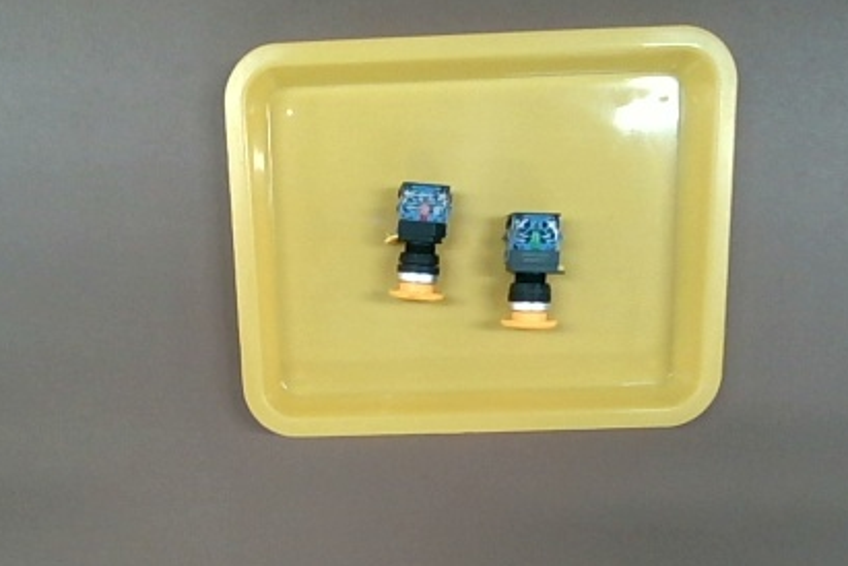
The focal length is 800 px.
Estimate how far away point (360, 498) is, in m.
0.60
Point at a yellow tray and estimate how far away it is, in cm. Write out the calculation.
Location: (603, 127)
Endpoints: (234, 240), (727, 224)
Span in pixels = sqrt((727 - 234)^2 + (240 - 224)^2) = 493 px
Real span: about 33.1 cm
Depth = focal length * real span / span in pixels = 800 * 33.1 / 493 = 53.7 cm
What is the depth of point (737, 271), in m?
0.56
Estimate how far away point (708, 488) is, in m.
0.59
